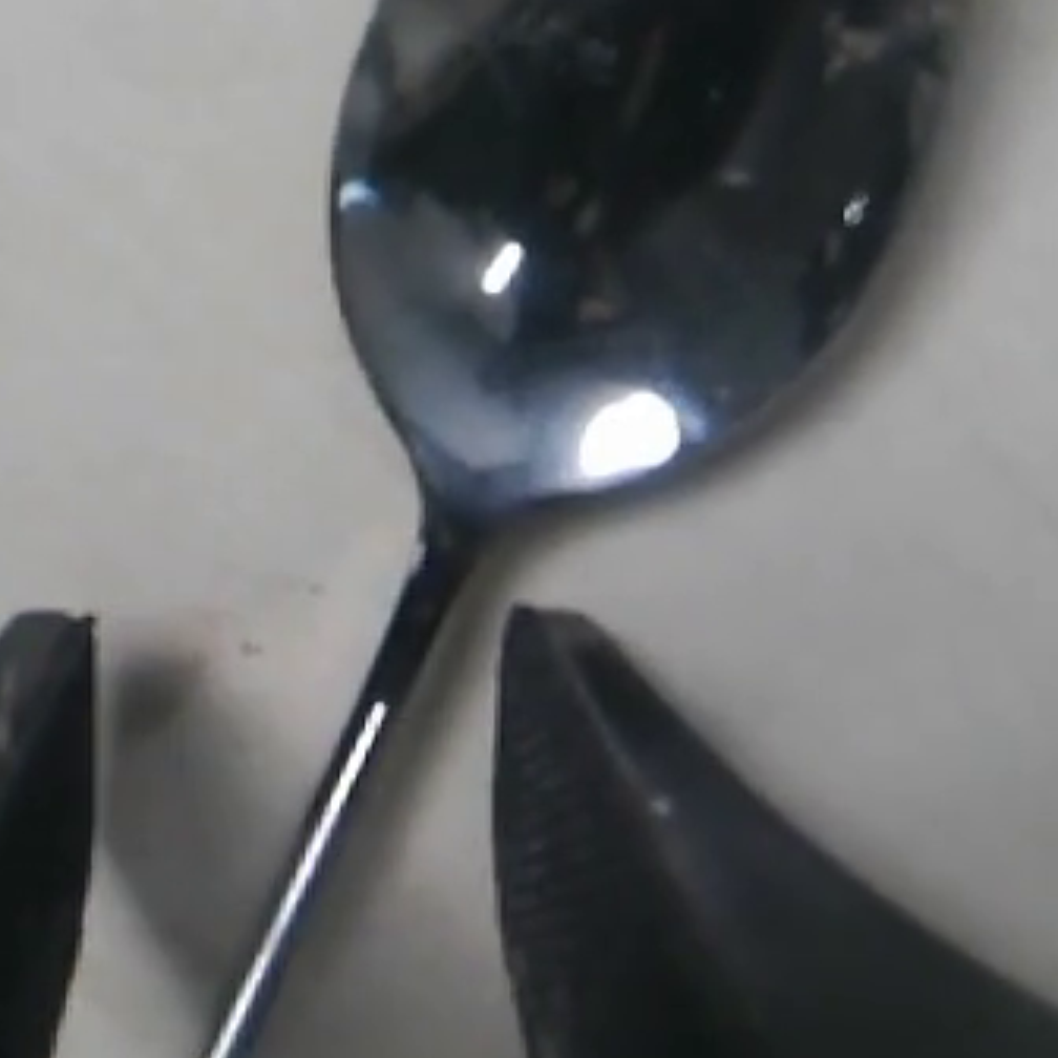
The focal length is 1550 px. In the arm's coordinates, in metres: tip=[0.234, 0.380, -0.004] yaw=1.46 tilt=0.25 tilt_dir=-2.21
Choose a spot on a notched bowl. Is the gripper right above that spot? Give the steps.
Notched bowl: pixel (643, 215)
Going straight down, the gripper lands at: (315, 693)
Offset right in the image ≈ 0.024 m
Offset up in the image ≈ 0.041 m
Image right, in the arm's axes = (cos(yaw), sin(yaw)) = (cos(1.46), sin(1.46)) = (0.111, 0.994)
Image up, in the arm's axes = (-sin(yaw), cos(yaw)) = (-0.994, 0.111)
Move = offset right × image right + offset up × image up = 0.024 × (0.111, 0.994) + 0.041 × (-0.994, 0.111) = (-0.038, 0.028) m
Goal = tip + move = (0.234, 0.380) + (-0.038, 0.028) = (0.196, 0.408) m
Distance to move = √((-0.038)² + 0.028²) = 0.047 m
Lined up (within 0.02 m)? 0.047 ≥ 0.02, so no
